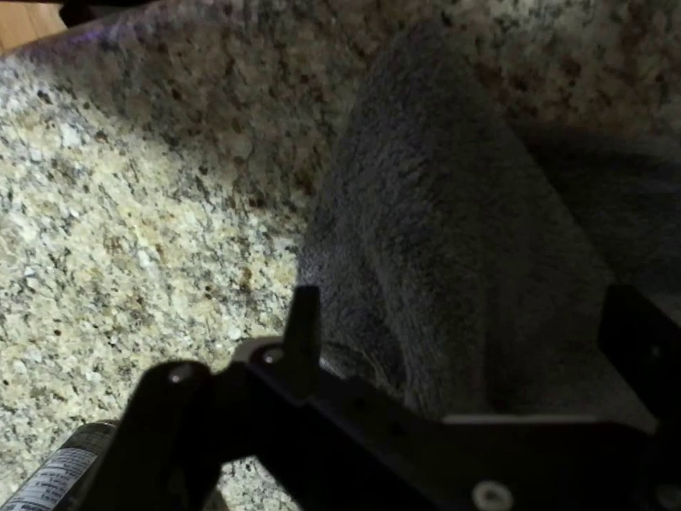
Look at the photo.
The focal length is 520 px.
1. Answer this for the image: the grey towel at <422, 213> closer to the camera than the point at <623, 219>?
Yes.
